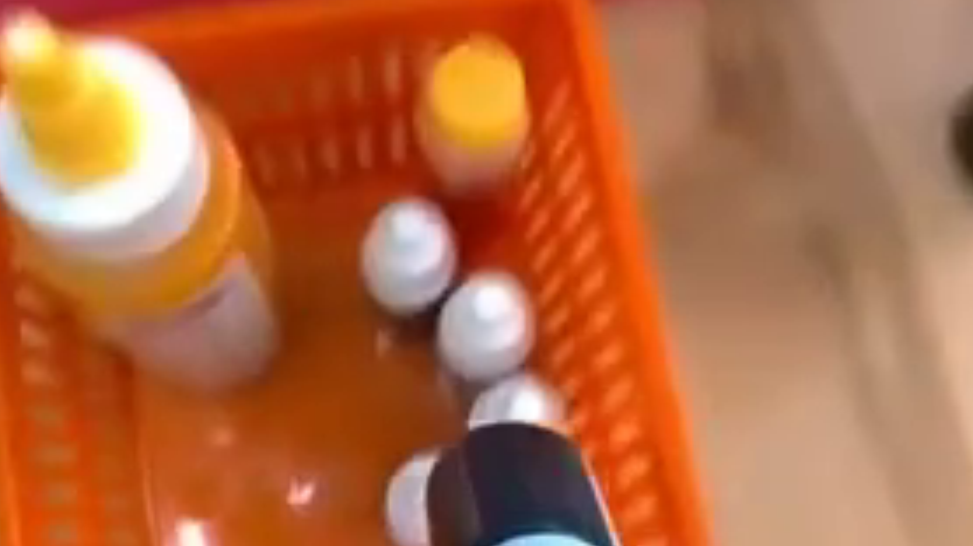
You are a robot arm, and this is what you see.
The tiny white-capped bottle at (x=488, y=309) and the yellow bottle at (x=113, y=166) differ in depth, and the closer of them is the yellow bottle.
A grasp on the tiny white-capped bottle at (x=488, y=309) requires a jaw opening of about 2.0 cm.
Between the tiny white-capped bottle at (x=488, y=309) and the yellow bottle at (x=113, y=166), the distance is 7.5 cm.
